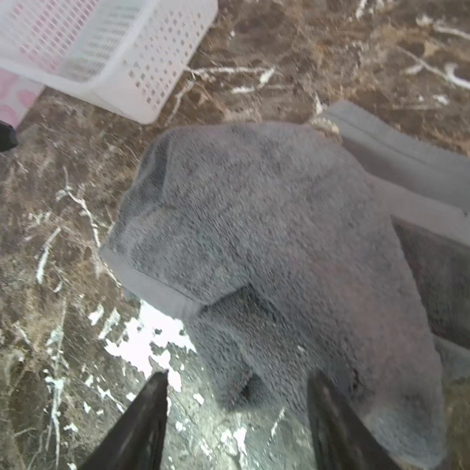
Query: To put the white basket located at <124, 49> at the image centre by turning the camera, should the camera turn left or right?
Result: Left
Query: With 12 o'clock as straight ahead, which is closer to the direction of the white basket located at <124, 49> for a viewer at the camera looking where it looks: 9 o'clock or 3 o'clock?
Result: 9 o'clock
